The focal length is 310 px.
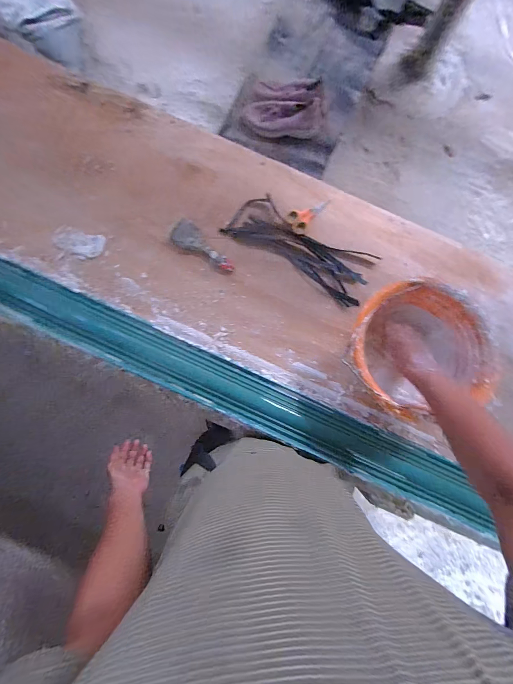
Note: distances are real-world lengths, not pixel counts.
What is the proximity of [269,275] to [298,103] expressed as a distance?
2.024 ft

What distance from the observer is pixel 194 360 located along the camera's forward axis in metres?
0.646

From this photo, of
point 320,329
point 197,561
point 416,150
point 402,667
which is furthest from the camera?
point 416,150

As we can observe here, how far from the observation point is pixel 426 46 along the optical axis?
137.4cm

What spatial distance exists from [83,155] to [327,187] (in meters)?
0.557

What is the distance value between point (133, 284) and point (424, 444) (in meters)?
0.739

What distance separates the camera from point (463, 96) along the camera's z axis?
1.597 metres

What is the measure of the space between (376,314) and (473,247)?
1.349m

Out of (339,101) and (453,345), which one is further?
(339,101)

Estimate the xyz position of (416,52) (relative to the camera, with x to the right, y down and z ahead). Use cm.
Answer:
(72.2, -130.9, 142.1)

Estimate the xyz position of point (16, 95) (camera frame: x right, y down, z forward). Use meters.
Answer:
(-0.684, -0.702, 0.895)

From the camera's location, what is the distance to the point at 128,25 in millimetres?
1524

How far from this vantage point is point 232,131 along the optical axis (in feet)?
3.317

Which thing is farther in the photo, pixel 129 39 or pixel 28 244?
pixel 129 39

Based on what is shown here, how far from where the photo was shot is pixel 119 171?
28.03 inches

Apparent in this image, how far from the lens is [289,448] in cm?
64.3

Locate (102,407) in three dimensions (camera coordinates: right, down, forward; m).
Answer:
(-0.787, 0.333, 1.601)

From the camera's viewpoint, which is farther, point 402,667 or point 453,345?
point 453,345

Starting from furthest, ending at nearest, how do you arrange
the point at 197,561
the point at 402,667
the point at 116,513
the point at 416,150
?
the point at 416,150
the point at 116,513
the point at 197,561
the point at 402,667

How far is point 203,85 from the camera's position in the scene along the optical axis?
155.2cm

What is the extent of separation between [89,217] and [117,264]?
11.9 cm

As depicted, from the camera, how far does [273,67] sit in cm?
106.3

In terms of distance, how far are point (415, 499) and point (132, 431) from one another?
138.8 cm
